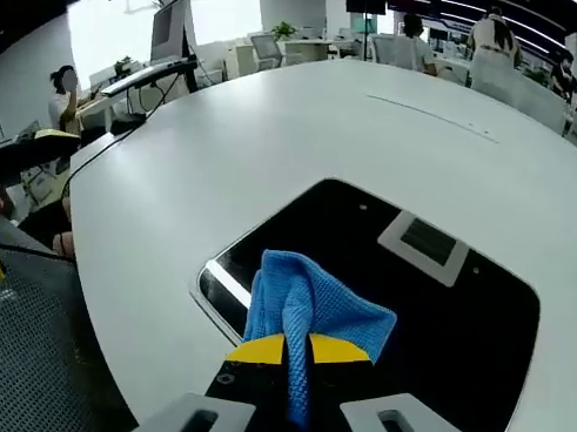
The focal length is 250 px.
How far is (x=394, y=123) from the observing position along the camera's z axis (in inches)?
13.74

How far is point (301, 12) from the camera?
4594 mm

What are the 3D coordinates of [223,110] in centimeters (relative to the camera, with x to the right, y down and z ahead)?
(-12.7, -21.0, 44.6)

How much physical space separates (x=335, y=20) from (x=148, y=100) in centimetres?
580.3

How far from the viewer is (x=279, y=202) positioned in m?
0.220

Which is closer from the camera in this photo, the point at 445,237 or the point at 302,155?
the point at 445,237

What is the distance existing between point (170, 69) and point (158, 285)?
0.739 meters

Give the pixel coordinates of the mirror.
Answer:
(434, 299)

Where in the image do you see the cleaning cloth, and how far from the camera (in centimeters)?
(310, 308), 11.9 centimeters

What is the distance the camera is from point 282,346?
9.1cm

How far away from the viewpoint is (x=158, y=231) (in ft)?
0.666

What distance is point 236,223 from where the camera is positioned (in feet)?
0.665

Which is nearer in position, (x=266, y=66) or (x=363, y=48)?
(x=266, y=66)

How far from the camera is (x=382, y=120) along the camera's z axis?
35.9 cm

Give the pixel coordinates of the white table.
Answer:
(247, 140)

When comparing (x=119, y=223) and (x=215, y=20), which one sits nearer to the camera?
(x=119, y=223)

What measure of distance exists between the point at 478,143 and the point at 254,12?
586.4 centimetres

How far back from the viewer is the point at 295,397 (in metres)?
0.074

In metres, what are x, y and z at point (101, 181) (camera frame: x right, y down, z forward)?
(-0.285, -0.055, 0.295)

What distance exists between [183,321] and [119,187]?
23.5 cm
